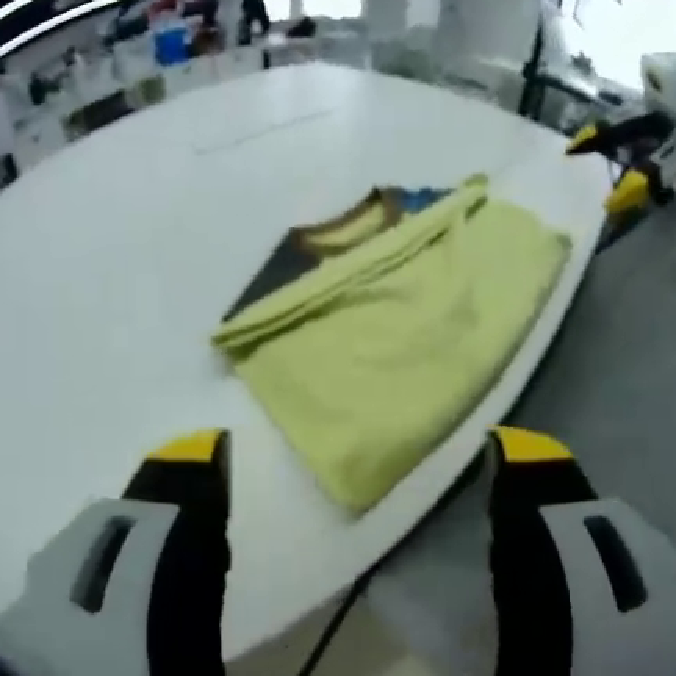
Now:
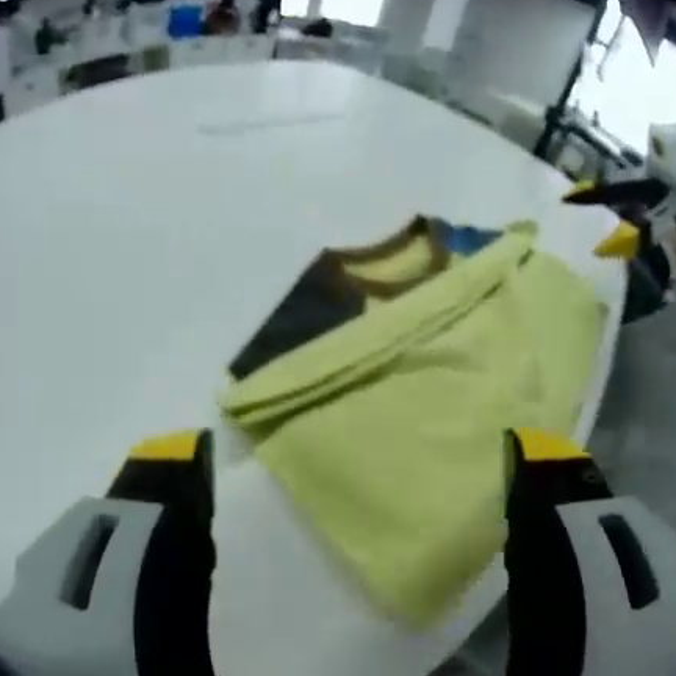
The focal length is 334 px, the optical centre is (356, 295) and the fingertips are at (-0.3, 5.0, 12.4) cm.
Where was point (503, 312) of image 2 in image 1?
[447, 253]
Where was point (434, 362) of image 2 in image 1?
[374, 298]
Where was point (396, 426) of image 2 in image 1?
[338, 345]
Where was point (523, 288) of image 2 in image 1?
[470, 232]
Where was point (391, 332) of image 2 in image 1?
[334, 278]
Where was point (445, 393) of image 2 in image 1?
[385, 320]
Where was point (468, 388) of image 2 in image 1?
[409, 316]
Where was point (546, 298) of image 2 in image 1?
[497, 238]
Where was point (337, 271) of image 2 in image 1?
[300, 242]
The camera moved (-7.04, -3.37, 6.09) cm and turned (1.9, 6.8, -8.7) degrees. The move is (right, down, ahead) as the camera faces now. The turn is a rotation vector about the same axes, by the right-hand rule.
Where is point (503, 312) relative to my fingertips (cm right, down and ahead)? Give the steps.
In image 1: (447, 253)
Lens distortion: too large to triangulate
Depth by eye: about 26.3 cm
Right of the camera: about 12.4 cm
Down from the camera: about 1.4 cm
From the fingertips = (right, down, depth) - fingertips = (12.4, 1.4, 26.3) - (-0.3, 5.0, 12.4) = (12.7, -3.6, 13.9) cm
Would the fingertips close on that exact spot? no
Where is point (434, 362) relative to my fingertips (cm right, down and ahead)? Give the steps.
In image 1: (374, 298)
Lens distortion: small
Without the rotation = (374, 298) rotated by (-1.9, -6.8, 8.7) degrees = (333, 309)
Disparity in x = 333 - 434 = -101 px
Pixels from centre = 333 - 356 = -23 px
Depth = (focal length * move right - pixels from centre * move ahead) / disparity = (334 * (-7.04) - (-23) * 6.09) / (-101) = (-2351.36 - (-140.07)) / (-101) = -2211.29 / (-101) = 21.9 cm
Right of the camera: about 5.3 cm
Down from the camera: about 4.5 cm
From the fingertips = (right, down, depth) - fingertips = (5.3, 4.5, 21.9) - (-0.3, 5.0, 12.4) = (5.6, -0.5, 9.5) cm
Would the fingertips close on that exact spot? no
